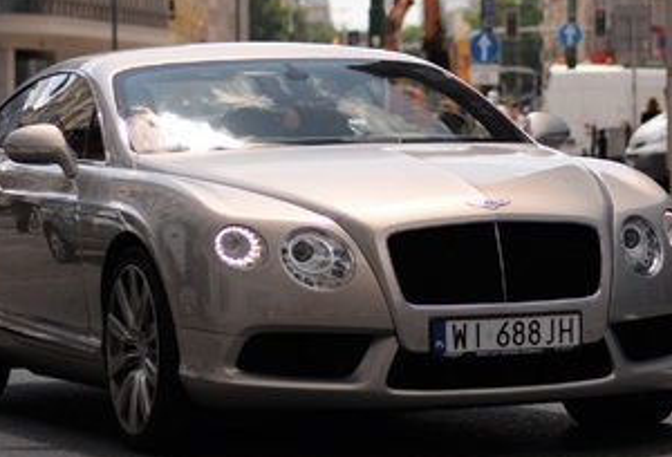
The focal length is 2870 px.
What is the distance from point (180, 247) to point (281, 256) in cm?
42

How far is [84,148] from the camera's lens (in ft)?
37.4

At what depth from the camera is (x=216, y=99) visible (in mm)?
11137

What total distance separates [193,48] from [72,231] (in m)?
1.11

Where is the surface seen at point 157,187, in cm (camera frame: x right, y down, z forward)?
(-64, -15, 1032)

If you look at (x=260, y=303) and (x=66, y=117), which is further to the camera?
(x=66, y=117)

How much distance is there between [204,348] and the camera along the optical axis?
987 cm

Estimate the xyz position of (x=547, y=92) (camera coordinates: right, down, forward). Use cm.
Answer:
(487, -312, 6607)

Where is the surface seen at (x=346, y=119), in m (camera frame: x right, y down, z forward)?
(0.04, -0.42, 11.03)

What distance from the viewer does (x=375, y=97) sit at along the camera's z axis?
11.3m

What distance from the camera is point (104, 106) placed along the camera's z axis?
37.2 ft

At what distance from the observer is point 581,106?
2543 inches

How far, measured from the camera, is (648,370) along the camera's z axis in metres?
10.1

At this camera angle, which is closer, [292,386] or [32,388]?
[292,386]

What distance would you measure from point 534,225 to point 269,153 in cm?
119

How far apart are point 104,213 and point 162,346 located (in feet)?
2.69

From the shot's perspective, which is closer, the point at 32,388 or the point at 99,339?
the point at 99,339

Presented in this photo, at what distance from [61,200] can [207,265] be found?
4.95 ft

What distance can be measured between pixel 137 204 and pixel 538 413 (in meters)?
2.09

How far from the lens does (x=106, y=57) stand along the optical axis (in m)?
11.8

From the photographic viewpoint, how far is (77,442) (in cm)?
1085
